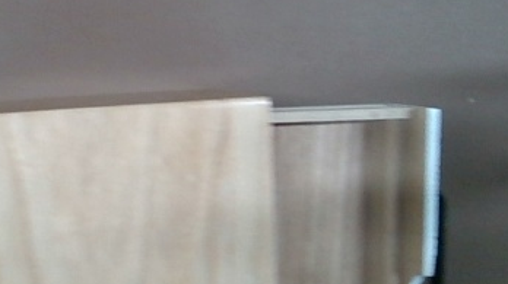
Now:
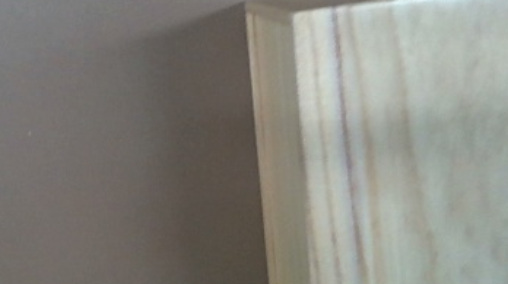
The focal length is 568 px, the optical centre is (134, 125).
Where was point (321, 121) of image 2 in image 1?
out of view
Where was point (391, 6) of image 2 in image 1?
[6, 120]
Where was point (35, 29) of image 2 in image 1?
out of view
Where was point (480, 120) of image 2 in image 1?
[99, 234]
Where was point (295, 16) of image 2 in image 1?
out of view
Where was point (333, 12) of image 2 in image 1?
out of view
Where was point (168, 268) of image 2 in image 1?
out of view
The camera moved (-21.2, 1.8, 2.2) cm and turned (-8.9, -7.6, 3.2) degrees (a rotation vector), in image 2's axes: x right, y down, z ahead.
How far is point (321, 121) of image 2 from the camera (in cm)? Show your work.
Match in image 1: out of view, so can't triangulate
Depth ≈ 40.2 cm
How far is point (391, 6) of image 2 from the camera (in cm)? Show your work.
Match in image 1: (6, 120)
Lens distortion: small
Without the rotation = (6, 120) rotated by (8.9, 7.6, -3.2) degrees = (80, 37)
Parallax in x = 80 - 391 = -311 px
Pixels from centre = 80 - 134 = -54 px
Depth = (focal length · move right - pixels from centre · move ahead) / parallax = (568 · (-21.2) - (-54) · 2.2) / (-311) = (-12041.6 - (-118.8)) / (-311) = -11922.8 / (-311) = 38.3 cm
